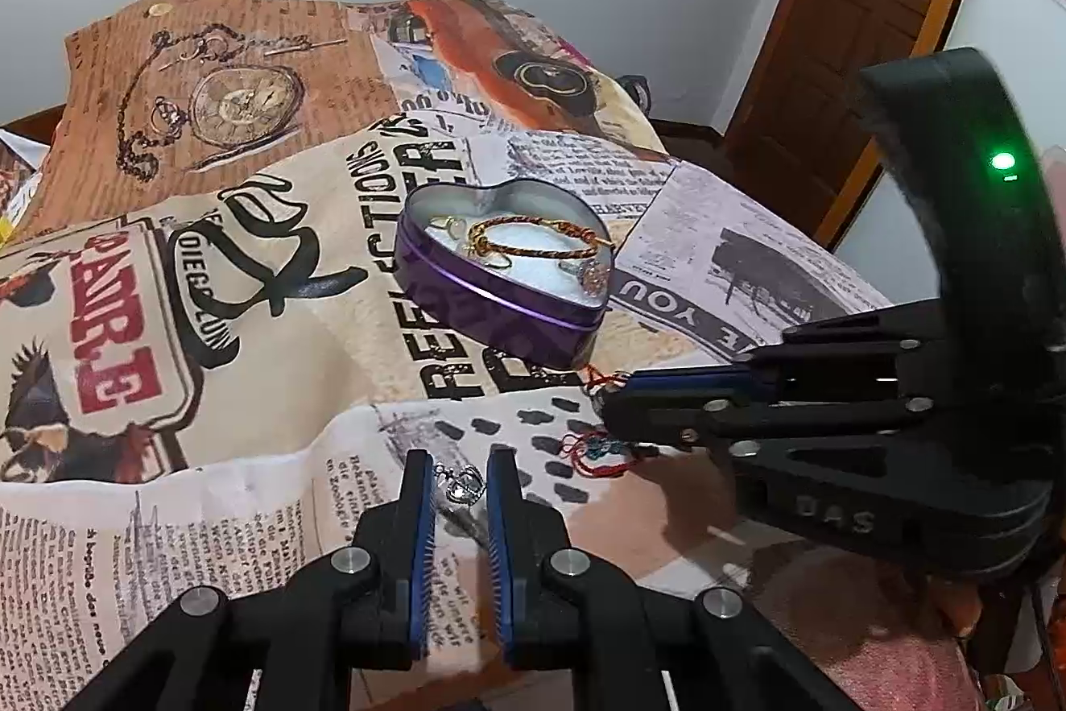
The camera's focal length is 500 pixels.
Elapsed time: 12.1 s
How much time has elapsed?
The elapsed time is 12.1 s.
Judging from the image, how far is the small silver charm at pixel 460,485 from the newsprint-patterned cloth at pixel 141,548? I need it in cm.
10.8 centimeters
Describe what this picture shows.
Two black grippers are over a cloth printed with newspaper-style text and pictures, with a small silvery charm between the jaws of the nearer one and an open heart-shaped tin of jewelry beyond it.
I'm curious how wide the purple heart-shaped tin at pixel 503,307 is. I need it in cm.
9.2 centimeters
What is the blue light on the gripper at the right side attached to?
The light is green, not blue, and it is on the black curved part of the gripper at the right.
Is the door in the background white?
No, the door is brown.
